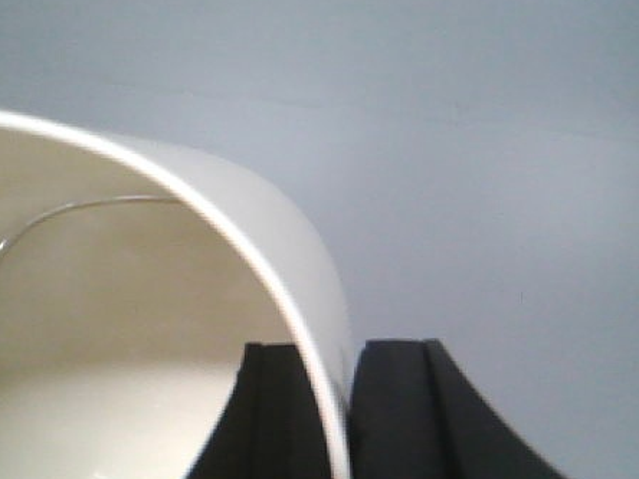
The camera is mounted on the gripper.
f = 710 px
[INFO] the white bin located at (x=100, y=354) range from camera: 17.2 centimeters
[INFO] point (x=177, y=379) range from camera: 17.1 centimeters
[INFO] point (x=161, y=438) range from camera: 17.0 centimeters
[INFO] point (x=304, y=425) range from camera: 9.1 centimeters
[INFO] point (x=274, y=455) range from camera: 8.7 centimeters
